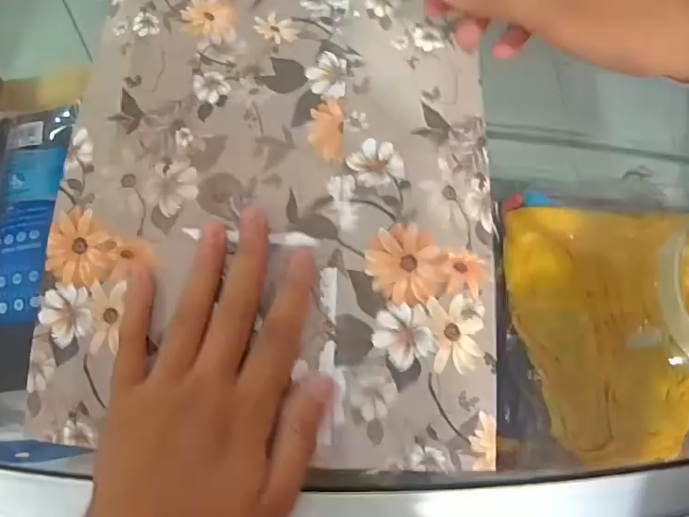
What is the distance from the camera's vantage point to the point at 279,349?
0.234 m

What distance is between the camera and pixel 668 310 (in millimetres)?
264

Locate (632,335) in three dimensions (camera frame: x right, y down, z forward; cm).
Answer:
(24.1, 6.1, 42.8)

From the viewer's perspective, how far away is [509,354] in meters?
0.429

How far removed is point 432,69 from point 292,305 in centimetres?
14.4

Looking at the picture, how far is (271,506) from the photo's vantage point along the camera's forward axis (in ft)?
0.665

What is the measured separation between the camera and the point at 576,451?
37.8 centimetres

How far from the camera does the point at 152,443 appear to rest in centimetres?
19.7

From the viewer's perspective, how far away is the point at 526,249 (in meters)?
0.447

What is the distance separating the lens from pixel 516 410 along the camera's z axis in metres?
0.404

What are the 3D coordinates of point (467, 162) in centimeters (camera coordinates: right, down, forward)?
(6.0, -4.7, 27.1)

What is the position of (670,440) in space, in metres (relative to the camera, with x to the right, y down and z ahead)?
(0.261, 0.141, 0.383)

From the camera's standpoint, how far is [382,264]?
0.257 meters
